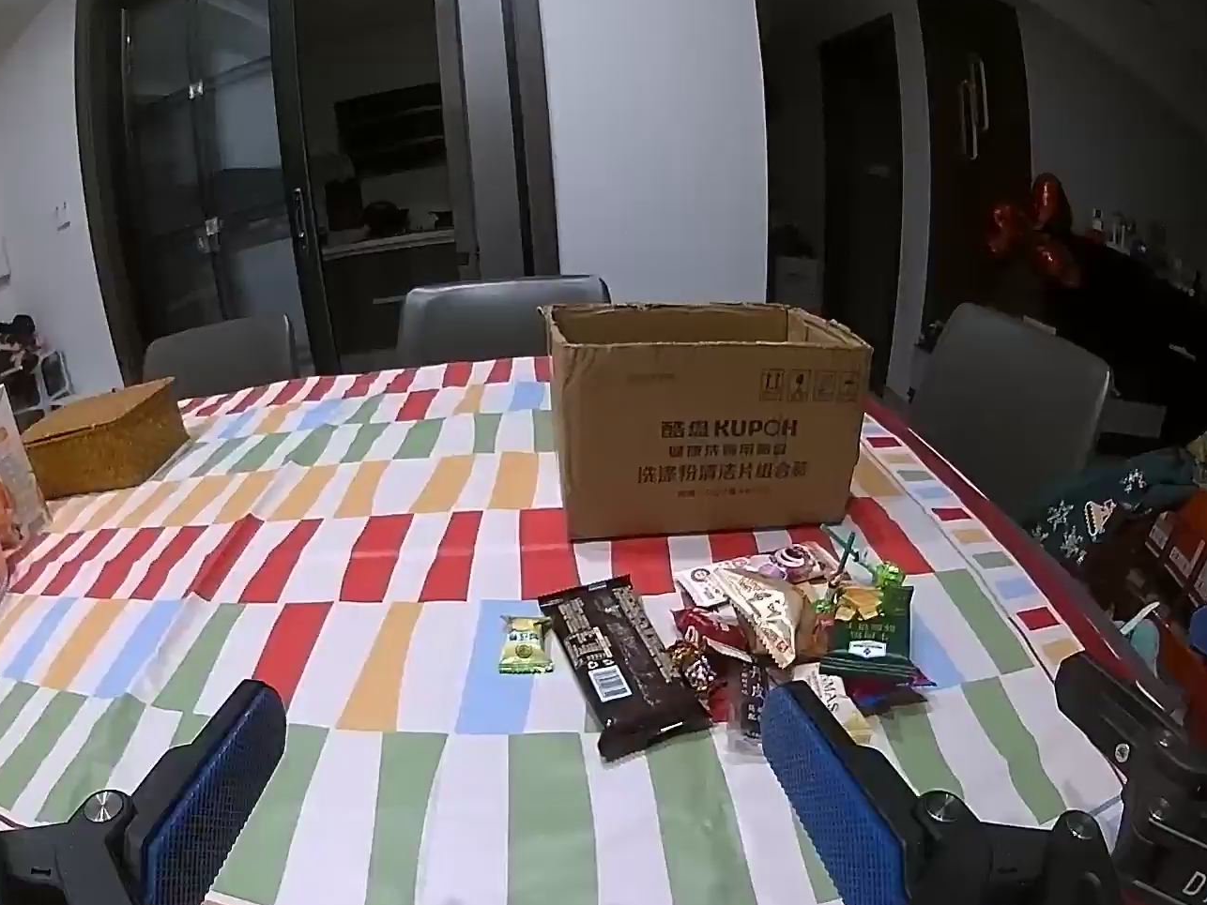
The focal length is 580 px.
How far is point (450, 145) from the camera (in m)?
1.504
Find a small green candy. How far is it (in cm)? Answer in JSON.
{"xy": [526, 644], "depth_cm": 33.2}
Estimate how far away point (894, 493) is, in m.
0.458
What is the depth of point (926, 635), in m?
0.309
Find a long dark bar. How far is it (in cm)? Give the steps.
Pixel: (624, 663)
Edges: (576, 682), (663, 646)
Apparent size = sqrt((663 - 576)^2 + (682 - 646)^2) = 94 px
Real size: about 5.3 cm
Depth = focal length * real size / apparent size = 580 * 5.3 / 94 = 32.7 cm
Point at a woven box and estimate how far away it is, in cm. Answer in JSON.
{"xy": [103, 438], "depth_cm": 56.8}
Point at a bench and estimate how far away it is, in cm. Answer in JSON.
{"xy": [380, 785], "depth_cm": 26.4}
